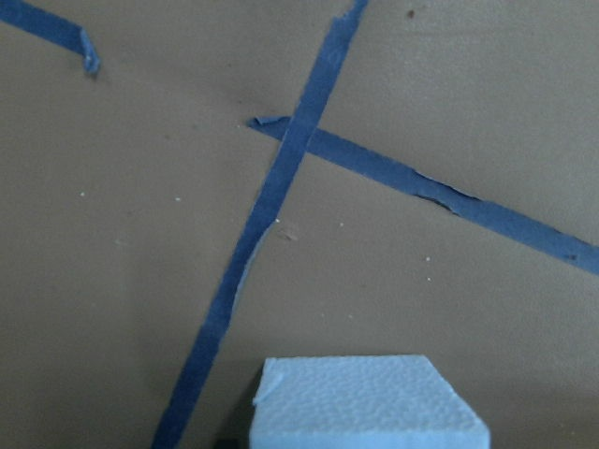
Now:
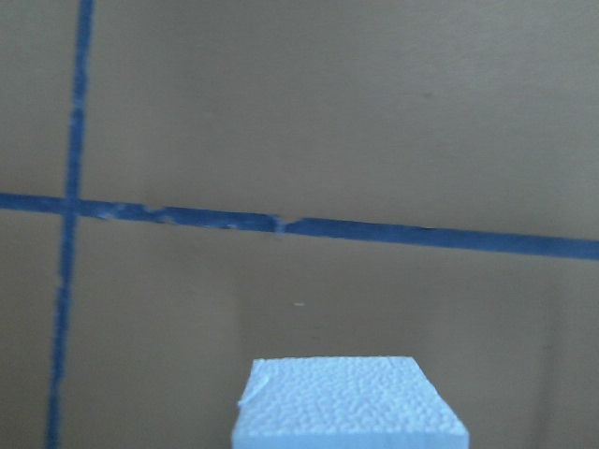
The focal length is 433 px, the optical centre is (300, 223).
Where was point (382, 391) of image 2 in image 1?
moved
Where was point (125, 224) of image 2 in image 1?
out of view
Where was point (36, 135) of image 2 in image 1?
out of view
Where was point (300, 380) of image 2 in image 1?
moved
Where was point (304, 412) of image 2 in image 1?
moved
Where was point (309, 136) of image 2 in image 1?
out of view
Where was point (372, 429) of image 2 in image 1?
moved
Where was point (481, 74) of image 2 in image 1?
out of view
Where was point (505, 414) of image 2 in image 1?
out of view
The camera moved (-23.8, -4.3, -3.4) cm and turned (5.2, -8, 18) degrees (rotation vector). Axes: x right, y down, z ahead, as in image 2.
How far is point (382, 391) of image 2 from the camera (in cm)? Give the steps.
Match in image 1: it moved, so can't triangulate
Depth by eye ≈ 13.2 cm
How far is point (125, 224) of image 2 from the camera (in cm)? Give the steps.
Match in image 1: out of view, so can't triangulate
Depth by eye ≈ 25.2 cm
